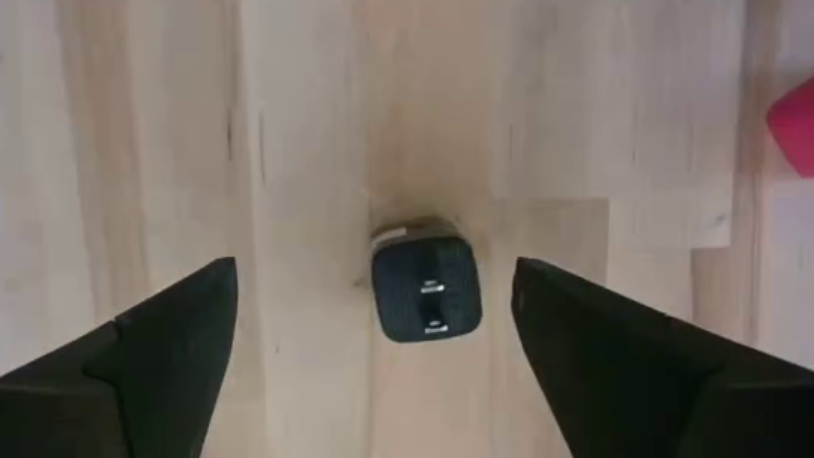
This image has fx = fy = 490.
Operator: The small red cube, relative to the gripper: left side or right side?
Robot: right
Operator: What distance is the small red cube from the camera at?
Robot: 162 millimeters
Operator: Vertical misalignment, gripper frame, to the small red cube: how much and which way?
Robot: 28 millimeters up
